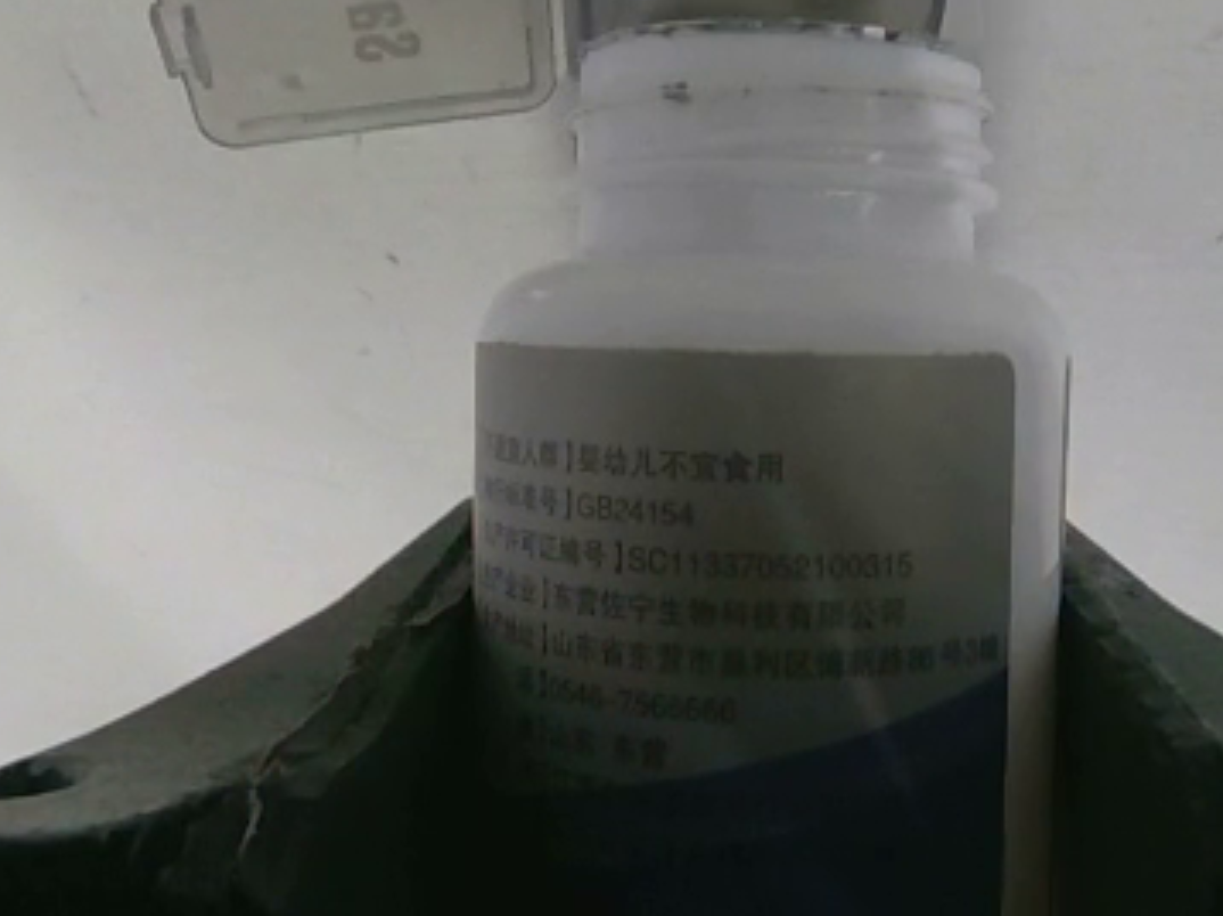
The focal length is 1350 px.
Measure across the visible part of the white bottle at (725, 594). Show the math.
True span ~ 4.6 cm
Edge pixels: (480, 592), (1058, 598)
Span in pixels = sqrt((1058 - 480)**2 + (598 - 592)**2) = 578 px
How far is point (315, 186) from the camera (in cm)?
20.4
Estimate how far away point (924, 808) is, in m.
0.097
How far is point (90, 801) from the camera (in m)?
0.064
